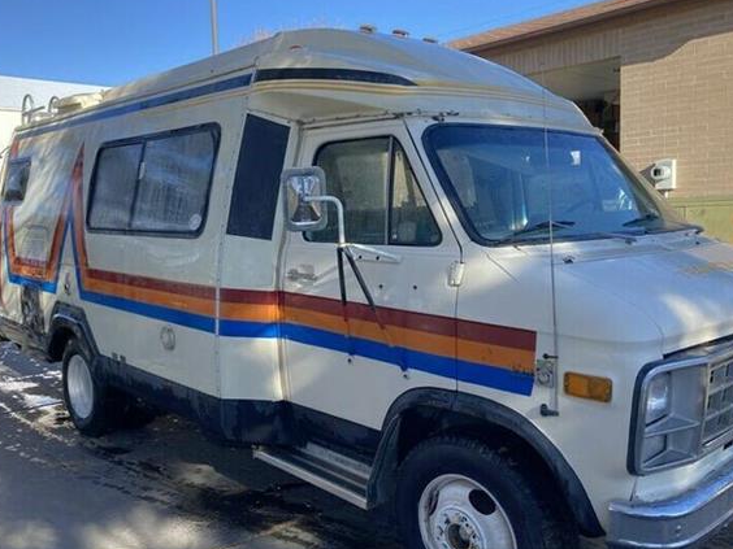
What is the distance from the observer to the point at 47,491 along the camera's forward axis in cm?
493

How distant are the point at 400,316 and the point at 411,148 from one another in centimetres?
81

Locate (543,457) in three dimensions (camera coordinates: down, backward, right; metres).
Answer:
(0.73, -2.97, 0.71)

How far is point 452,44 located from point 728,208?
19.7ft

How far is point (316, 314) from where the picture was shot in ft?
13.1

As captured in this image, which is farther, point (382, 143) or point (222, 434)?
point (222, 434)

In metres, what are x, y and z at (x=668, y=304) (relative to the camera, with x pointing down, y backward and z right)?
(0.12, -2.93, 1.19)

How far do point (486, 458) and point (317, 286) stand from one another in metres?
1.34

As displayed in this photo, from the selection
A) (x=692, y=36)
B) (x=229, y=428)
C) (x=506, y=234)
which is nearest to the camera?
(x=506, y=234)

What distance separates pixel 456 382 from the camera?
331 cm

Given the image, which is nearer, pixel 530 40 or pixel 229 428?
pixel 229 428

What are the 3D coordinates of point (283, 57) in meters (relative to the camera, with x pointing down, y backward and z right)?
(-1.22, -4.15, -0.46)

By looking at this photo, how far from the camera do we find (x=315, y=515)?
4.49 m

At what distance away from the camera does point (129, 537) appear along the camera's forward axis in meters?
4.23

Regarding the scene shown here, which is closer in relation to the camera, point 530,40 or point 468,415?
point 468,415

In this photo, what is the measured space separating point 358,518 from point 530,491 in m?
1.66

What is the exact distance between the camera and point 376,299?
364 centimetres

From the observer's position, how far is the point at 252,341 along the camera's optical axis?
4.25 m

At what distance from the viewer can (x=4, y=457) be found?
5.60 m

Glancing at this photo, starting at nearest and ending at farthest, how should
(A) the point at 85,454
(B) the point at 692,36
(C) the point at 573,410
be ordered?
(C) the point at 573,410, (A) the point at 85,454, (B) the point at 692,36

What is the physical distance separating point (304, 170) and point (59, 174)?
3.74 meters

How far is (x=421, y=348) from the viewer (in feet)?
11.3

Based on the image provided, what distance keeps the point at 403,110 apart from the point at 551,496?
191 cm
